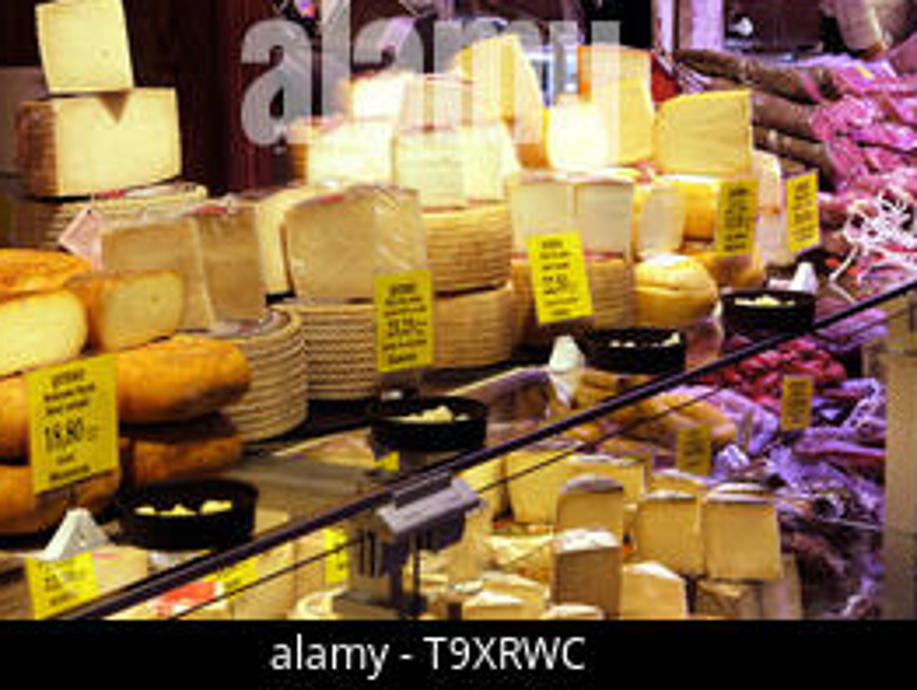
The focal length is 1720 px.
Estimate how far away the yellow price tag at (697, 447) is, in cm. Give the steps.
Opposite edges: (694, 424), (694, 475)
True size ~ 9.5 cm
Size in pixels = 475 - 424 = 51 px
Depth = focal length * true size / size in pixels = 1720 * 9.5 / 51 = 320.4 cm
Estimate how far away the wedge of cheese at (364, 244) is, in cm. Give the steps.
Opposite edges: (284, 244), (428, 244)
True size ~ 20.0 cm
Size in pixels = 428 - 284 = 144 px
Depth = focal length * true size / size in pixels = 1720 * 20.0 / 144 = 238.9 cm
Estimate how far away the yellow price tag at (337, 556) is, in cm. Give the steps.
Opposite edges: (336, 528), (336, 586)
True size ~ 6.9 cm
Size in pixels = 586 - 528 = 58 px
Depth = focal length * true size / size in pixels = 1720 * 6.9 / 58 = 204.6 cm
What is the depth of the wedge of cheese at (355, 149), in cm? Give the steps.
Opposite edges: (306, 155), (392, 155)
True size ~ 13.6 cm
Size in pixels = 392 - 306 = 86 px
Depth = focal length * true size / size in pixels = 1720 * 13.6 / 86 = 272.0 cm
